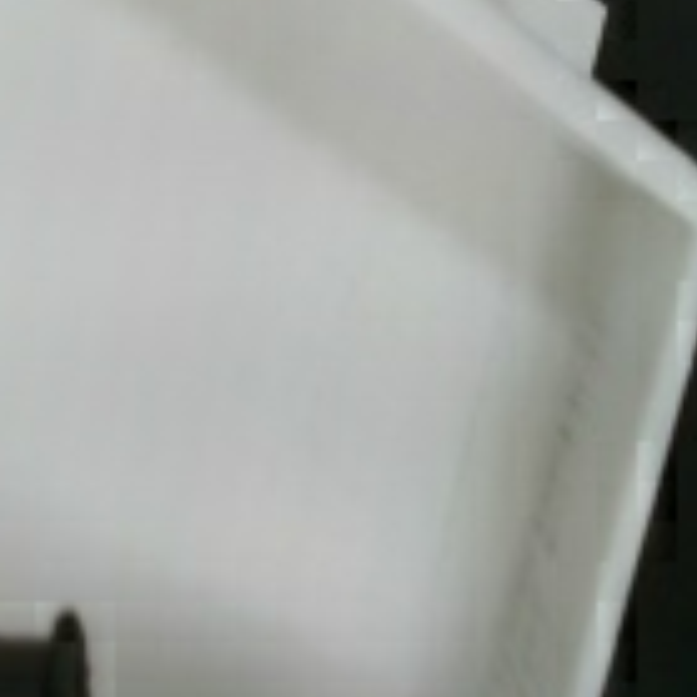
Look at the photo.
For this image, determine the depth of the point at (659, 669). Looking through the camera, the point at (659, 669) is about 26.5 cm away.
camera to the point at (654, 609) distance pls From the lens, the point at (654, 609) is about 26.2 cm away.
camera to the point at (624, 72) distance pls The estimated depth of the point at (624, 72) from the camera is 23.3 cm.
